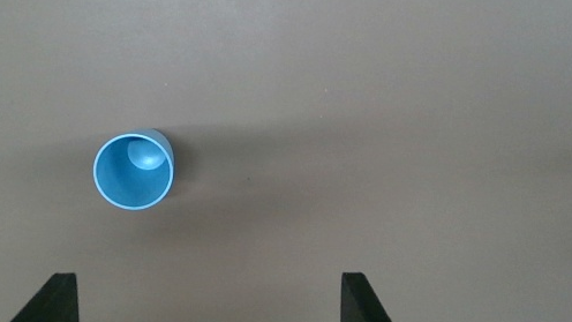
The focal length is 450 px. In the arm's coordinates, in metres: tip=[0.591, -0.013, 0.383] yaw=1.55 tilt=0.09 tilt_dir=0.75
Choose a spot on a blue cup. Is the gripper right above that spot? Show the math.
Blue cup: at (134, 165)
Going straight down, the gripper lands at: (211, 117)
Offset right in the image ≈ -0.095 m
Offset up in the image ≈ -0.056 m
Image right, in the arm's axes = (cos(yaw), sin(yaw)) = (cos(1.55), sin(1.55)) = (0.021, 1.000)
Image up, in the arm's axes = (-sin(yaw), cos(yaw)) = (-1.000, 0.021)
Move = offset right × image right + offset up × image up = -0.095 × (0.021, 1.000) + (-0.056) × (-1.000, 0.021) = (0.054, -0.096) m
Target = tip + move = (0.591, -0.013) + (0.054, -0.096) = (0.645, -0.109) m
Length of the move = √(0.054² + (-0.096)²) = 0.110 m
Lined up (within 0.02 m)? 0.110 ≥ 0.02, so no
